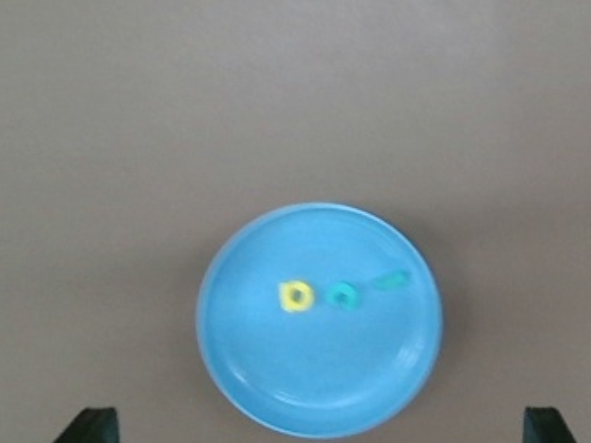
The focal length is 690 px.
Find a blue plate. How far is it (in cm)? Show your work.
Pixel: (320, 322)
Edges: (198, 320), (441, 320)
Span in the image = 441 - 198 = 243 px
Real span: about 20.1 cm
Depth = focal length * real span / span in the image = 690 * 20.1 / 243 = 57.1 cm
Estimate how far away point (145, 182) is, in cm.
56.9
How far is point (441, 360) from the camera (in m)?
0.591
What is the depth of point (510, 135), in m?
0.575
